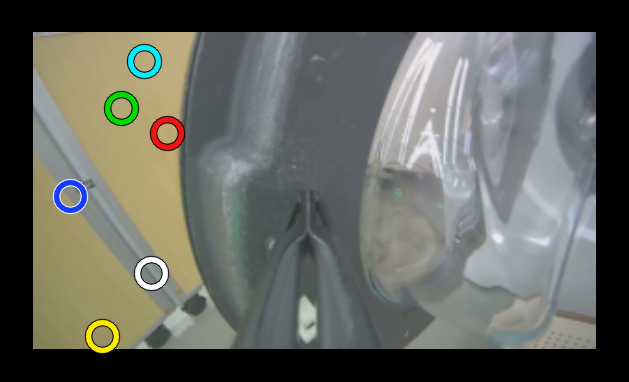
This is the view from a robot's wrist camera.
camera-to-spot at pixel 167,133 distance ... 44.4 cm.
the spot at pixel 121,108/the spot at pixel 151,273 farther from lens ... The spot at pixel 151,273.
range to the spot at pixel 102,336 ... 46.3 cm.
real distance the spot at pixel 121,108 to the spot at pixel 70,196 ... 18.0 cm.
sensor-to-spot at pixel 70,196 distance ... 36.5 cm.
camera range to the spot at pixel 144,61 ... 37.7 cm.
